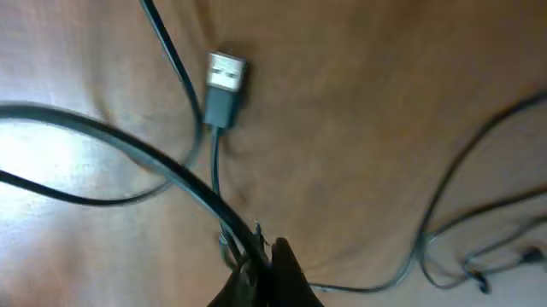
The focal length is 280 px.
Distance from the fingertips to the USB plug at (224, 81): 6.8 centimeters.
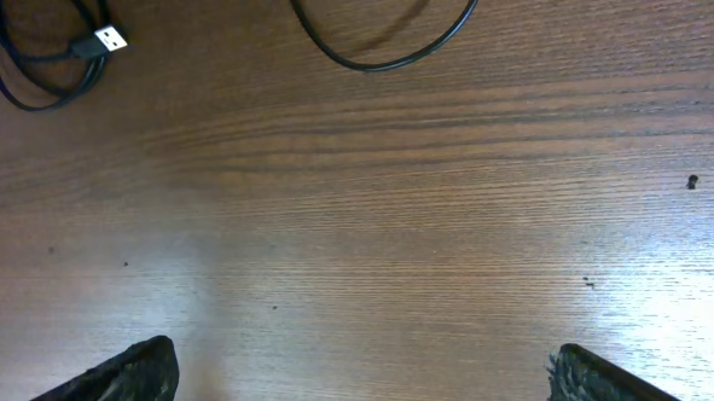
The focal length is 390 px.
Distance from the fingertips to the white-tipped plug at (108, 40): 24.1 centimeters.
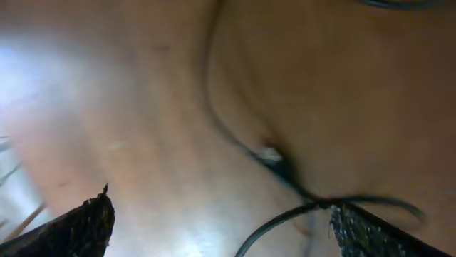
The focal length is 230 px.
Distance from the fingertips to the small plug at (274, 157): 8.6 centimeters.
